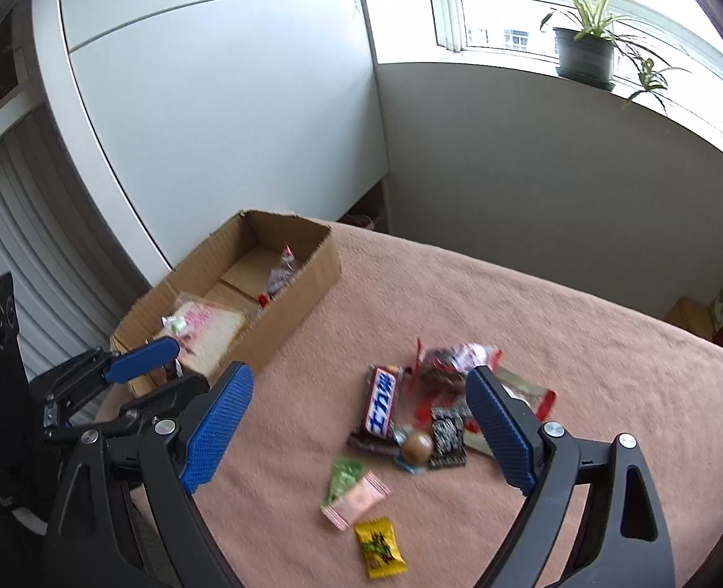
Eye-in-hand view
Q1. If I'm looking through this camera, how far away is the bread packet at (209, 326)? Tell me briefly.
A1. It's roughly 26.8 cm from the lens.

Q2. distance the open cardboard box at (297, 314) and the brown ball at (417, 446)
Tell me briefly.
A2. ~17.2 cm

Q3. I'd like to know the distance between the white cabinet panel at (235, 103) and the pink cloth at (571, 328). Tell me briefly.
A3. The distance is about 51.9 cm.

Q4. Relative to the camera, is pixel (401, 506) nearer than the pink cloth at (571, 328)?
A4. yes

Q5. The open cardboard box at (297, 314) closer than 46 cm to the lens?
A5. yes

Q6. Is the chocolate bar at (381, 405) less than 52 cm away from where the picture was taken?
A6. yes

